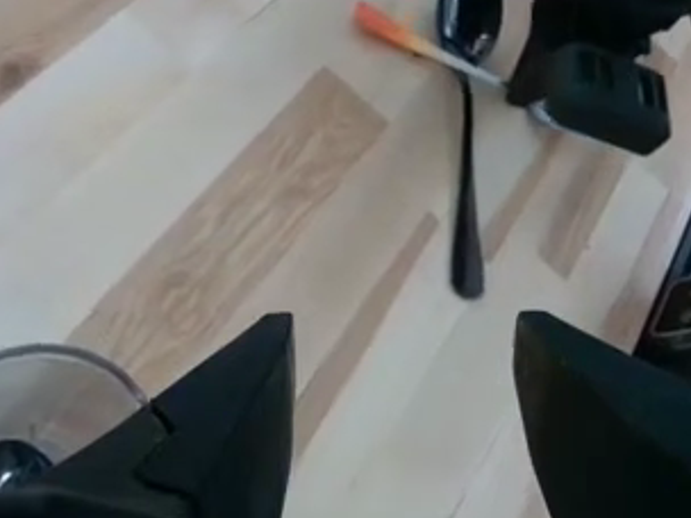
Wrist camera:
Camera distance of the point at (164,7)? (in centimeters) 35.5
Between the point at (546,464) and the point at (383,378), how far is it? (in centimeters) 25.4
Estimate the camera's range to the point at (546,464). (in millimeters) 95
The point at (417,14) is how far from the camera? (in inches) 16.6
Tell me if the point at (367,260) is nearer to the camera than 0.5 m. Yes.
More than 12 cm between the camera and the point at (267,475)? No.
